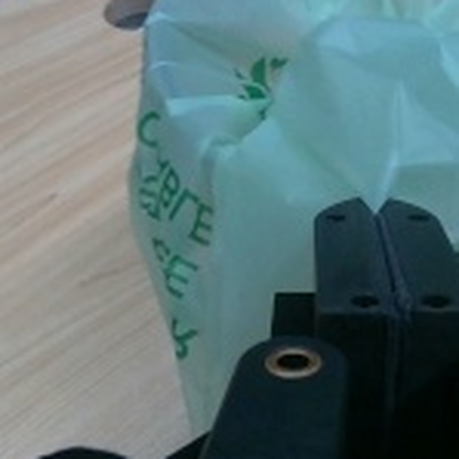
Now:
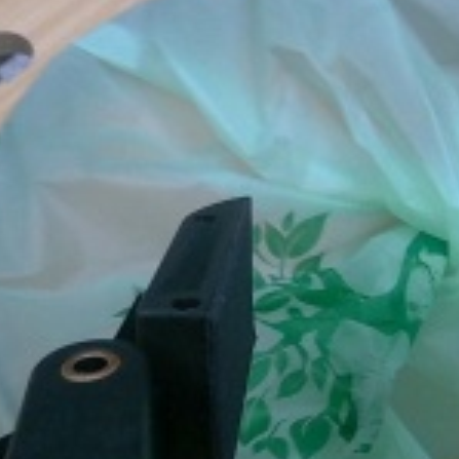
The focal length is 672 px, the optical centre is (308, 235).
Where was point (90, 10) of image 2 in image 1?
out of view
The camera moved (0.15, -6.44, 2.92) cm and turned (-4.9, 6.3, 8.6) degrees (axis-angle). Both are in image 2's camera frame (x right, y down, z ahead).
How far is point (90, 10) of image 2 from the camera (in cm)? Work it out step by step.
Match in image 1: out of view, so can't triangulate
Depth ≈ 42.3 cm
